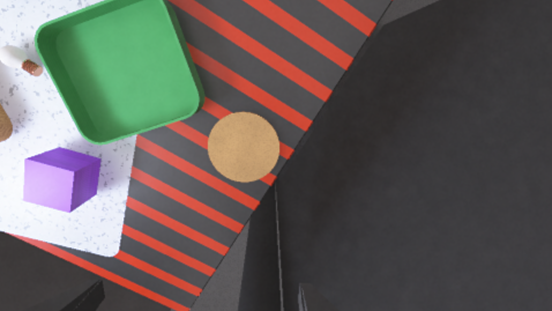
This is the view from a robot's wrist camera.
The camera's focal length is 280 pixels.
gripper-frame offset to the bulb at pixel (19, 60)? Measure in inches.
9 in left / 5 in up / 8 in forward
What's the left-right and up-down distance between where the gripper is pointing and the tray at pixel (121, 66)? Measure in inches.
5 in left / 5 in up
From the wrist camera, does the block at pixel (60, 179) show up left or right of the gripper?
left
Tool tip moves 4.4 in along its heading. Still short of the tray at pixel (121, 66) afterwards?
yep
How close are the fingertips to the coaster at pixel (243, 147), distance-wise? Measure in inches.
~9 in
